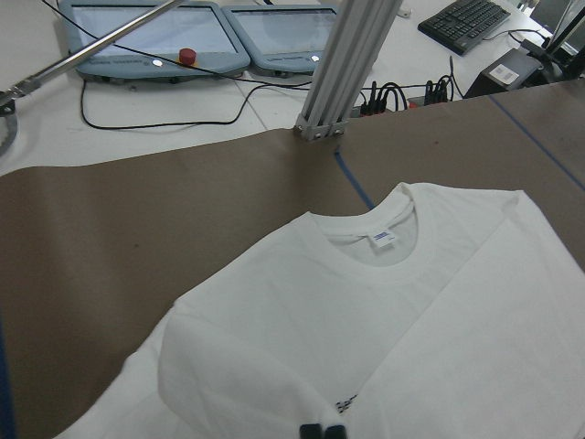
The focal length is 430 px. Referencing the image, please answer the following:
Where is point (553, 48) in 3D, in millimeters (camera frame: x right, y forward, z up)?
(642, 1042, 427)

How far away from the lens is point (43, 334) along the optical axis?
1.119 ft

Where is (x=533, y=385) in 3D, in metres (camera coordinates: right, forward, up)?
(0.243, 0.429, -0.166)

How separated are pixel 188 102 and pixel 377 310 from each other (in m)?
0.485

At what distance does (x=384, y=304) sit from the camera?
445mm

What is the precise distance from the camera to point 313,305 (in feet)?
1.384

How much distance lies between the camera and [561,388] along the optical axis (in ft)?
1.429

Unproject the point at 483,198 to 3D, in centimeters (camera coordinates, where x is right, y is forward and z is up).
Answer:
(26.8, 59.9, 3.3)

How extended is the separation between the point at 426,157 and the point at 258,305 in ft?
1.193

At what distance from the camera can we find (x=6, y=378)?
31.6 centimetres

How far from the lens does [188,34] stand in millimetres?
790

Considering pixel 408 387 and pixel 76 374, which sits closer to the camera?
pixel 76 374

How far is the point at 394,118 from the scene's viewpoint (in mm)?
666

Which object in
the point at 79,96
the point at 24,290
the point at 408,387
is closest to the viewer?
the point at 24,290

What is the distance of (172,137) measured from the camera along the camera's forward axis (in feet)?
2.177

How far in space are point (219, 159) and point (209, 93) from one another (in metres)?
0.289

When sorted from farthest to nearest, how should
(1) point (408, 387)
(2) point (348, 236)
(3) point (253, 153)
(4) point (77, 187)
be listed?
(3) point (253, 153) → (2) point (348, 236) → (4) point (77, 187) → (1) point (408, 387)

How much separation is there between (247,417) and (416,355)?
0.805 ft

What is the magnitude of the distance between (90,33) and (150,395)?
641 millimetres

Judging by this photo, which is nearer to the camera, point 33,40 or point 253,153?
point 253,153

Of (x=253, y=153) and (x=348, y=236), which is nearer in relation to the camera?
(x=348, y=236)

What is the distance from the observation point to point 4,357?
32.4 centimetres

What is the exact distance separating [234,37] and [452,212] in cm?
53.7
